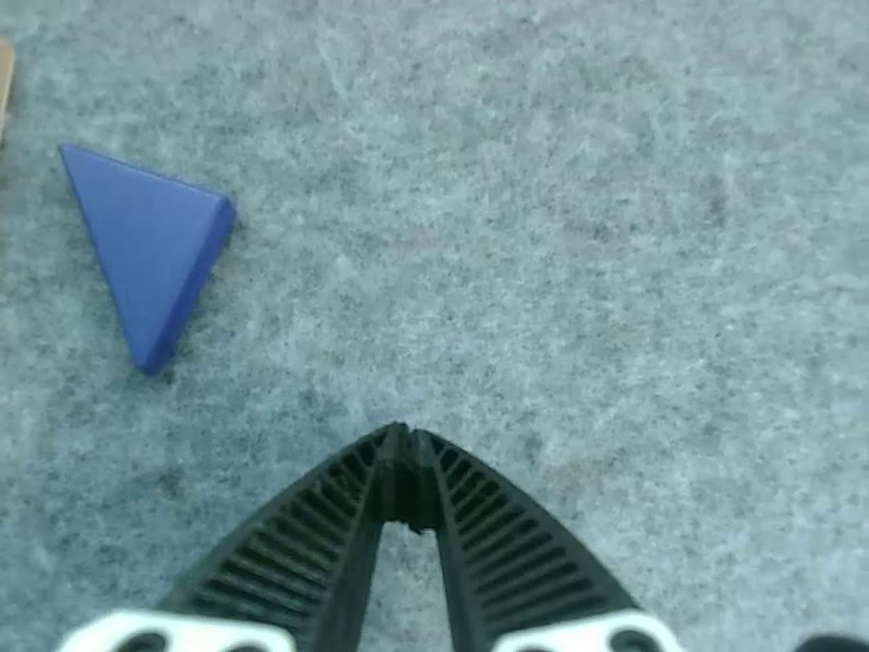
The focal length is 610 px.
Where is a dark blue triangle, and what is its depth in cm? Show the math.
Position in the image: (147, 245)
Edges: (99, 262), (234, 214)
Size in pixels = √((234 − 99)² + (262 − 214)²) = 143 px
Actual size ≈ 3.3 cm
Distance from the camera = focal length × actual size ÷ size in pixels = 610 × 3.3 ÷ 143 = 14.1 cm
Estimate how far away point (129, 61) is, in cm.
17.1
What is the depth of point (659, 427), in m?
0.14
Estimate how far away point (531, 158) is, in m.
0.16
